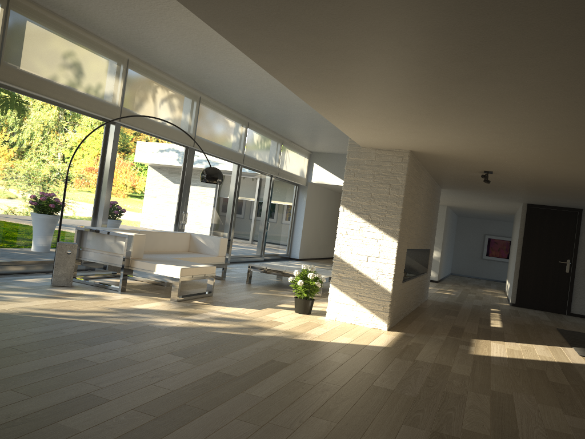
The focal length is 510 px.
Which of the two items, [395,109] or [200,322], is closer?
[395,109]

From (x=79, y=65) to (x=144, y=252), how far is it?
2.49m

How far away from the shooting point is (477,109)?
3.49m

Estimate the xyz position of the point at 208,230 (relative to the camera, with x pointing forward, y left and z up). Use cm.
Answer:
(968, 160, -33)

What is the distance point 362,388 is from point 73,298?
3.12 m

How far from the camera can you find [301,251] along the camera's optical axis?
14.2 metres

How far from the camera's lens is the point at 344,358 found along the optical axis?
159 inches

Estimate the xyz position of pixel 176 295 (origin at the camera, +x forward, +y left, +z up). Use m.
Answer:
(5.50, 1.26, -0.90)

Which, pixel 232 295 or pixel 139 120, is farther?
pixel 139 120

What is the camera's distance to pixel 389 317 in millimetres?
5429

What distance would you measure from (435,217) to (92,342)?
6333 mm

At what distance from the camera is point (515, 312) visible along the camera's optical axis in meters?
8.61

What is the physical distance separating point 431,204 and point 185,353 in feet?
17.3

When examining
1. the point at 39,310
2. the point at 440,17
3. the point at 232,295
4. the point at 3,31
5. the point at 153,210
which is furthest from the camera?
the point at 153,210

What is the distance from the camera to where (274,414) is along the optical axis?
2660 mm

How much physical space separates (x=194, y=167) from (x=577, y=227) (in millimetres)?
7010

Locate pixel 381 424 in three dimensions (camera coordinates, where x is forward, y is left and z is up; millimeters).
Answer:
(2722, -480, -1135)

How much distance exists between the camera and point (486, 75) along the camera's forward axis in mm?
2782

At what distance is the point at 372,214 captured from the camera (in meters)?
5.55

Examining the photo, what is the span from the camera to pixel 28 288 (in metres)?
5.18

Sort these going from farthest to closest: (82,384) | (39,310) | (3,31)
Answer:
(3,31) > (39,310) > (82,384)

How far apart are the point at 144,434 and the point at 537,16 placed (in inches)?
94.9
